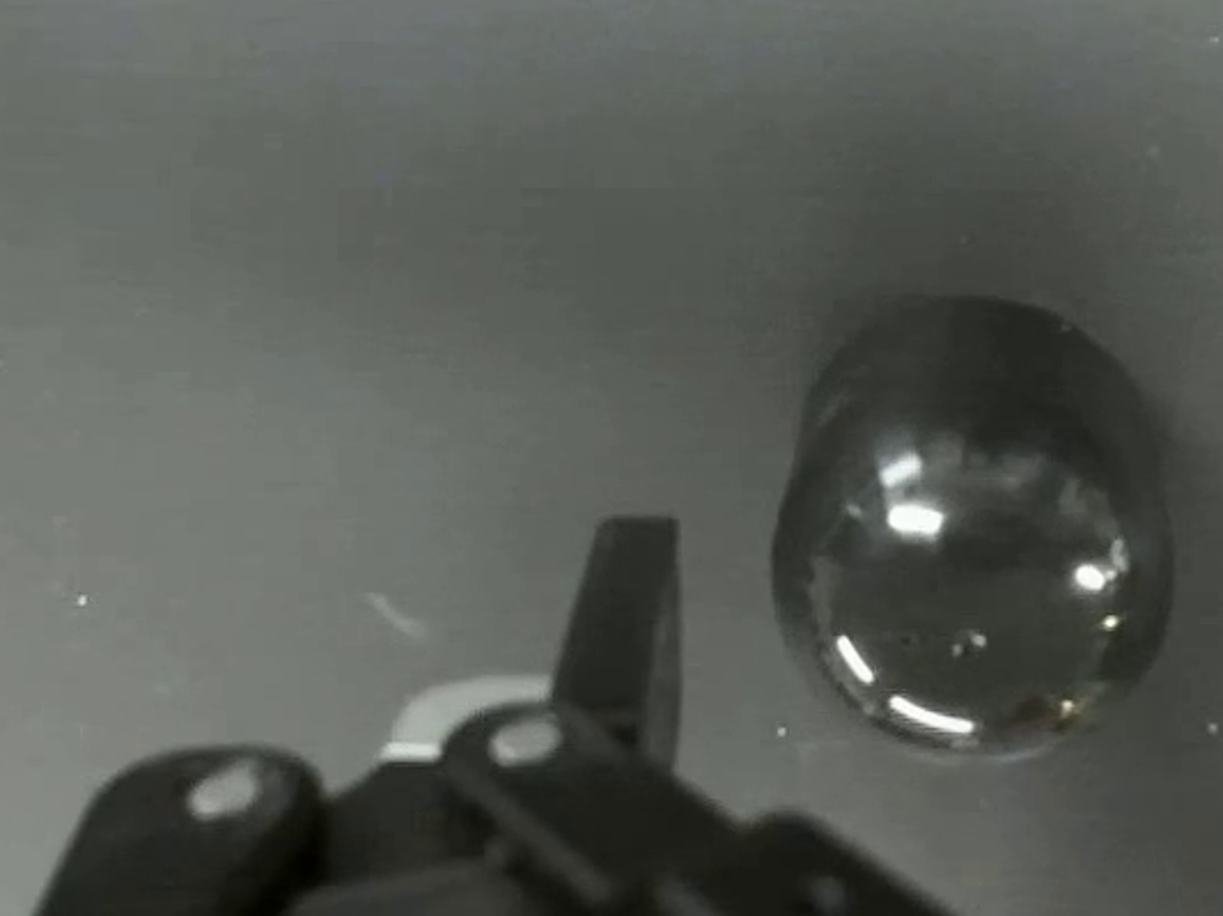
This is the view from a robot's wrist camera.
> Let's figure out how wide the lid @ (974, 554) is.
4.8 centimetres.
